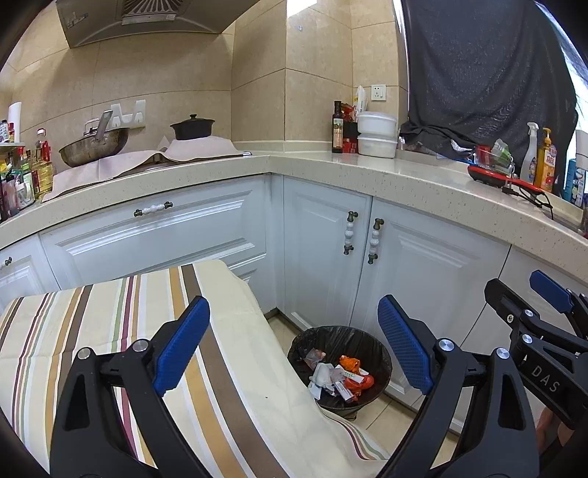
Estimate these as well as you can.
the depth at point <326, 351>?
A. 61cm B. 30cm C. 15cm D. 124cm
A
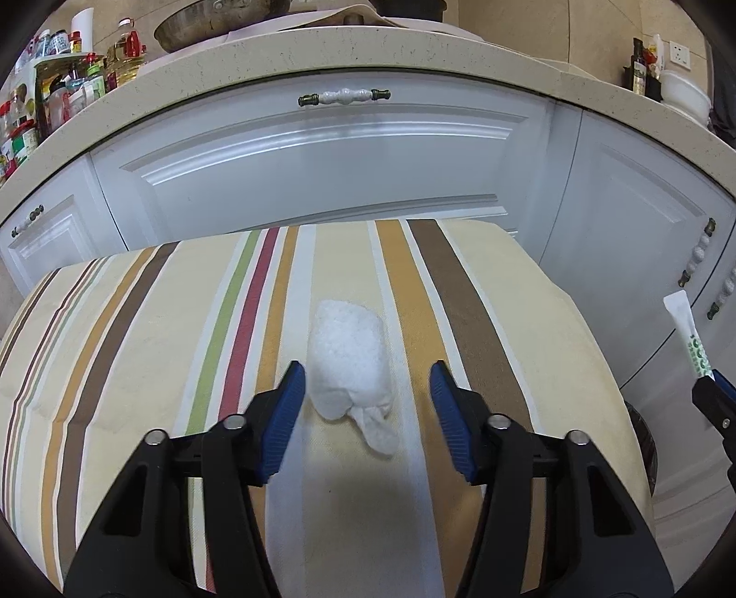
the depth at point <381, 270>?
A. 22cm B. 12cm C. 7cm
A
